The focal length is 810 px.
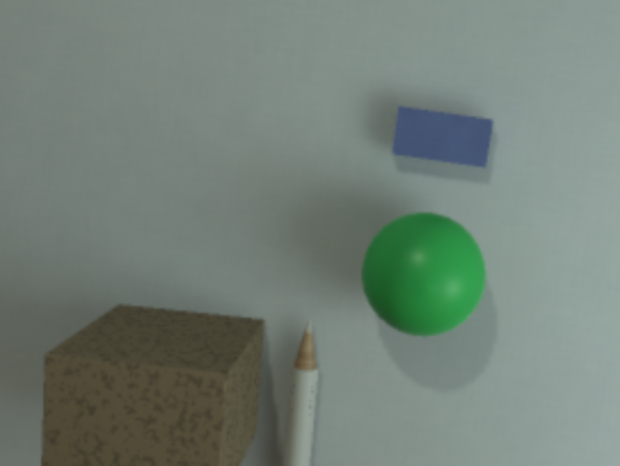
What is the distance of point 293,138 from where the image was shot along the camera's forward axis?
18.17 inches

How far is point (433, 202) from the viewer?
45.7 centimetres

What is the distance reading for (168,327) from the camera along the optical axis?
1.476 ft

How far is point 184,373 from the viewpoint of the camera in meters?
0.387

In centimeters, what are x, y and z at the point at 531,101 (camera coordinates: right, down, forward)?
(12.5, -7.4, 44.1)

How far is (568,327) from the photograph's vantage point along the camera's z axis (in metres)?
0.458

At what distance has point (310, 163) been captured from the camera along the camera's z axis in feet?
1.518

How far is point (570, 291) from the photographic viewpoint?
1.491 ft

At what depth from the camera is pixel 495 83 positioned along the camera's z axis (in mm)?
442
